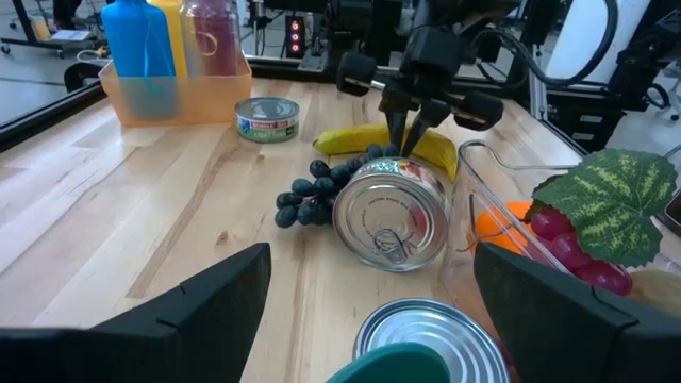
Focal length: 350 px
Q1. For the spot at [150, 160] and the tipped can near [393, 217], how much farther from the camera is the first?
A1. about 143 mm

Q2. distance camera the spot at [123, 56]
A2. about 424 mm

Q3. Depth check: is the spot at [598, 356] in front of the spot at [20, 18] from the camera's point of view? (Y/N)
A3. Y

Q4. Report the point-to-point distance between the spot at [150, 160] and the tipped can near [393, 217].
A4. about 299 mm

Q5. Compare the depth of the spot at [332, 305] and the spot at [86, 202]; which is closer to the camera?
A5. the spot at [332, 305]

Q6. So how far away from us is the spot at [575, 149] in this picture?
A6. about 533 mm

